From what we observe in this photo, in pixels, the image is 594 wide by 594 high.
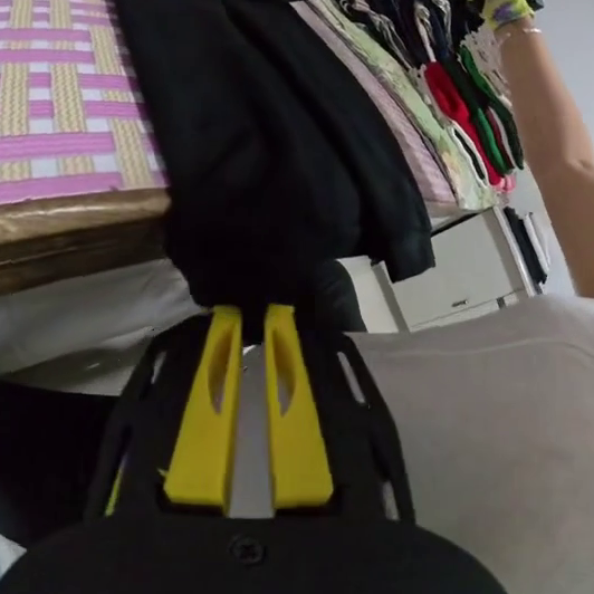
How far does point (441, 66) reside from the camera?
633 millimetres

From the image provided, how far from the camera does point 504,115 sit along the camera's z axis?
0.589 meters

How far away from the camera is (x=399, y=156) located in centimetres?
32.9

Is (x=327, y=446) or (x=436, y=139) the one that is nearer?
(x=327, y=446)

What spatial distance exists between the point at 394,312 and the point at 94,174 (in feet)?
5.551

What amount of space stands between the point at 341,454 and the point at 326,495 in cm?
1.1

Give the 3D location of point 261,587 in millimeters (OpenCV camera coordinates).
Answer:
(-5, 48, 38)

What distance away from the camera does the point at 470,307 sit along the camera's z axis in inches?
59.09

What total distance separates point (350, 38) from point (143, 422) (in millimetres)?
857

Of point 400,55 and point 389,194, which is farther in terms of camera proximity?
point 400,55

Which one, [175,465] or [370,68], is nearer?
[175,465]

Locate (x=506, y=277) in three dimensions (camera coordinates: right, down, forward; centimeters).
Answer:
(102.0, -10.0, 135.4)

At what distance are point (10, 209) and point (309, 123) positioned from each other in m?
0.225

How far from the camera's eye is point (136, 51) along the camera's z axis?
137mm

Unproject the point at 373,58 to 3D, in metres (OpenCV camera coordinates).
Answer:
(0.192, -0.557, 0.612)

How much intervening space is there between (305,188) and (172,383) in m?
0.164

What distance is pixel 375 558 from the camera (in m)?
0.044

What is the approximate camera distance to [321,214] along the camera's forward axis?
0.216m

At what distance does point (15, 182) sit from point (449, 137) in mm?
800

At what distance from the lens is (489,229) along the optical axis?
4.556 feet

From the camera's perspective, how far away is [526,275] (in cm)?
124.3

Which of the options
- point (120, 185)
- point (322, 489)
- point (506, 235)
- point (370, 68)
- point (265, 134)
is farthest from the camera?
point (506, 235)

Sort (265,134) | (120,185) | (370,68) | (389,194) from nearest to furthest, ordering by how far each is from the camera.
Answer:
(120,185)
(265,134)
(389,194)
(370,68)
